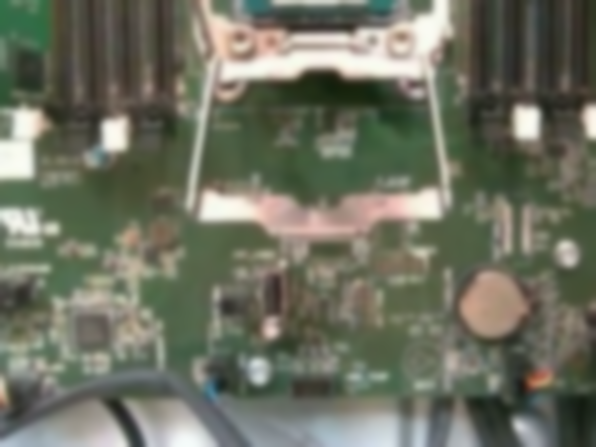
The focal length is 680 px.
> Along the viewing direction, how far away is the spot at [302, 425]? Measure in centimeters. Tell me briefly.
It's 23.1 centimetres away.
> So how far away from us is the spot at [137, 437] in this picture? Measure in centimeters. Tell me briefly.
It's 22.4 centimetres away.
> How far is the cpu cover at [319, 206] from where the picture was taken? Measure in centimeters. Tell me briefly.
The depth is 20.7 centimetres.
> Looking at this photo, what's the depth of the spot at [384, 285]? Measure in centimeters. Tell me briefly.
I'd say 20.9 centimetres.
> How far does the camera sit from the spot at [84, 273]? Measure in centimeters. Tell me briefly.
It's about 21.4 centimetres away.
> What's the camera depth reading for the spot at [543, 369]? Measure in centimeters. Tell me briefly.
The depth is 18.8 centimetres.
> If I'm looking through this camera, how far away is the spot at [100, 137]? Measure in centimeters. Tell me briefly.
Close to 20.0 centimetres.
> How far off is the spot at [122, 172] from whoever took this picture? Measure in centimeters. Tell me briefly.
20.9 centimetres or so.
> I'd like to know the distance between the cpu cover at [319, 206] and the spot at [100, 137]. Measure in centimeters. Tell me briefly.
It's about 6.7 centimetres.
